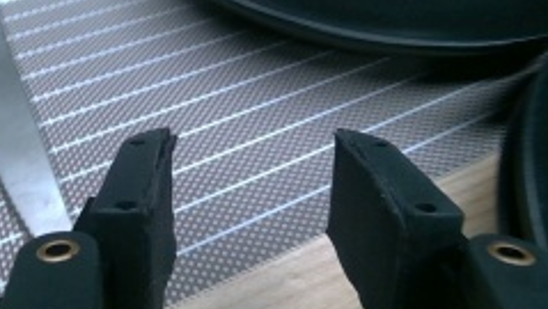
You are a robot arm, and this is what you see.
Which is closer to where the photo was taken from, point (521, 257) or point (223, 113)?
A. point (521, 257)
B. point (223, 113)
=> A.
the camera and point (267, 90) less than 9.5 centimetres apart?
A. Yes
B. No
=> B.
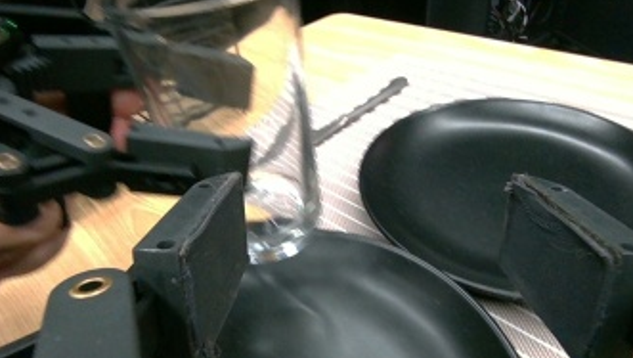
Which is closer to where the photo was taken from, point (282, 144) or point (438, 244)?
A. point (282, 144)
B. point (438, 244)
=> A.
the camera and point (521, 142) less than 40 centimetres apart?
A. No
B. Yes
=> B.
